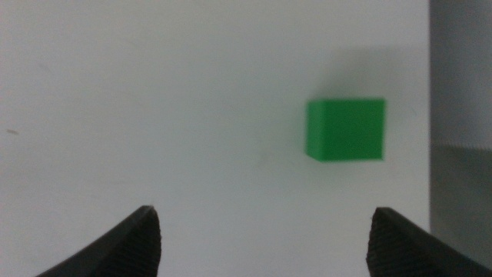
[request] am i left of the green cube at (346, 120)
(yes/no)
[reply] Yes.
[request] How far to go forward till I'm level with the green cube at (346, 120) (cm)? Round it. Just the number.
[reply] 15
